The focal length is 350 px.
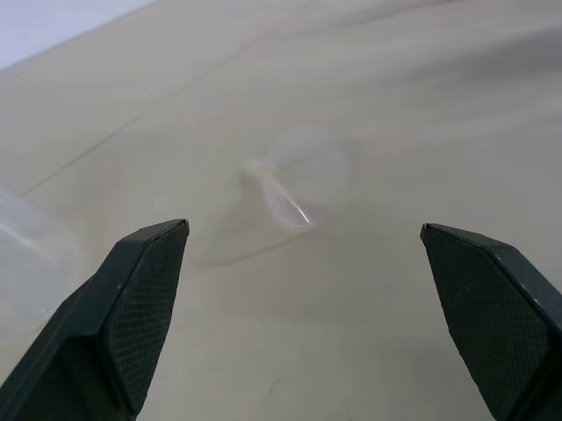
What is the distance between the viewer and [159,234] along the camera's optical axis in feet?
0.26

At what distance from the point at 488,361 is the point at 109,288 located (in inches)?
2.98

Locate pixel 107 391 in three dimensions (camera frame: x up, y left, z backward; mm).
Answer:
(-33, 31, -61)

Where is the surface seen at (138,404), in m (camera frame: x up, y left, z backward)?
(-0.038, 0.028, -0.067)

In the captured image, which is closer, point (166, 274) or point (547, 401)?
point (547, 401)

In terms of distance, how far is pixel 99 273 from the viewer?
2.58 inches

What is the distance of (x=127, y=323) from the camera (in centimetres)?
6.2

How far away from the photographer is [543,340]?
0.189ft

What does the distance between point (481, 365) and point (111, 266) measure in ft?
0.26

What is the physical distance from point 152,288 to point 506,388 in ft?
0.24

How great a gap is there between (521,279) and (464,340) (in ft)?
0.07

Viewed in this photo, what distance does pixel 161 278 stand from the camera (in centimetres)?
7.7

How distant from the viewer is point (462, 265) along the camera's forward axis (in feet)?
0.26

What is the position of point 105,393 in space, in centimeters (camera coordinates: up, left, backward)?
(-3.3, 3.1, -6.1)

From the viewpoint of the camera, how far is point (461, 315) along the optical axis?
0.08m

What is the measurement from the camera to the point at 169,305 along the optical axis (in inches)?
3.34

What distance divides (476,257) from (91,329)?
3.02 inches

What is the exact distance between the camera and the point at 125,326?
61 mm

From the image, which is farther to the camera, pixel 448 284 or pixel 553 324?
pixel 448 284

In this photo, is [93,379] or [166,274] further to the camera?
[166,274]
